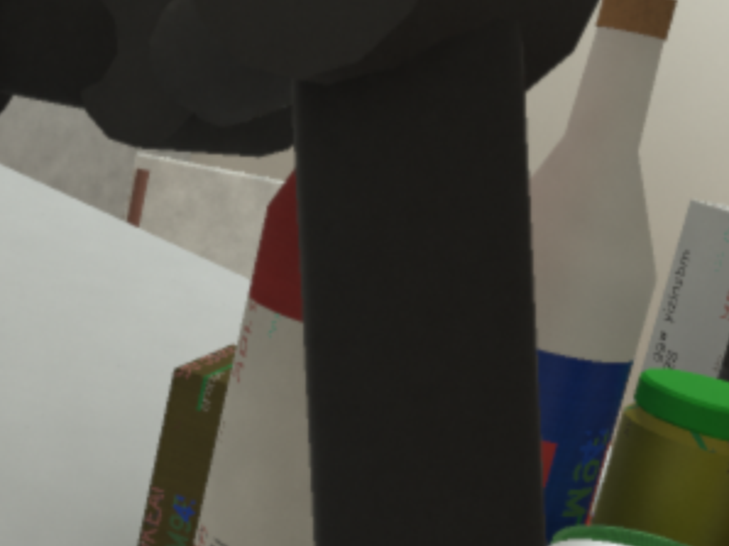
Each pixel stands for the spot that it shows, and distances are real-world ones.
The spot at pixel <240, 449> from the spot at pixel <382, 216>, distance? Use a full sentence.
The actual distance between the spot at pixel <240, 449> and the spot at pixel <382, 216> is close to 30.4 centimeters.
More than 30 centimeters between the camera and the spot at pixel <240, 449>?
yep
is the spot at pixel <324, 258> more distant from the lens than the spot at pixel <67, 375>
nope
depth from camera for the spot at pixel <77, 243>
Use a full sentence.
From the look of it, the spot at pixel <77, 243> is 131.6 centimeters from the camera.
